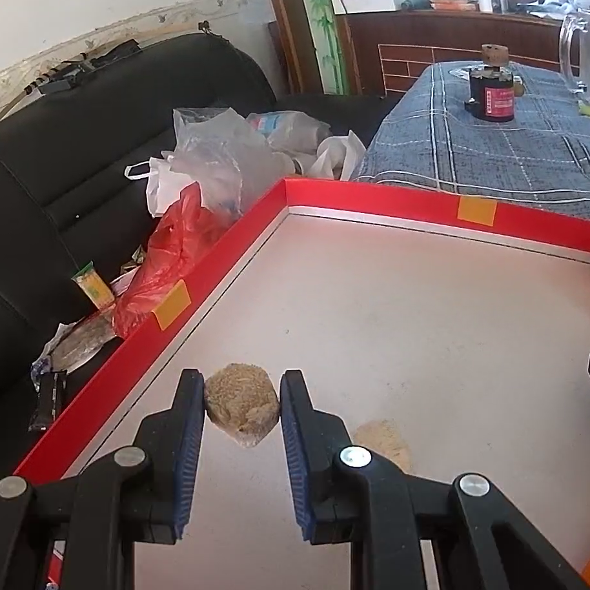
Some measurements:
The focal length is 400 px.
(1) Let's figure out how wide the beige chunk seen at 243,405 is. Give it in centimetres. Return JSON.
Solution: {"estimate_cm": 2.4}
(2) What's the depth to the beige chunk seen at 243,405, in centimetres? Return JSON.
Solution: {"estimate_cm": 11.1}
